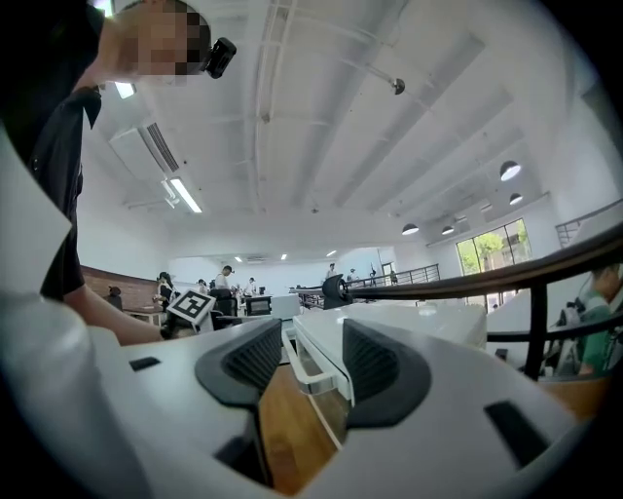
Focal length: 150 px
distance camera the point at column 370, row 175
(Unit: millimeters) 3437 millimeters
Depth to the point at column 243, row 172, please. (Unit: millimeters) 2697 millimeters
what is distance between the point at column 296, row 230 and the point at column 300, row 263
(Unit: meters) 1.408 meters
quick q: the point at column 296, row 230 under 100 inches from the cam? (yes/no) no
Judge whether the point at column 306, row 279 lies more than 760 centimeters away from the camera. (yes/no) no
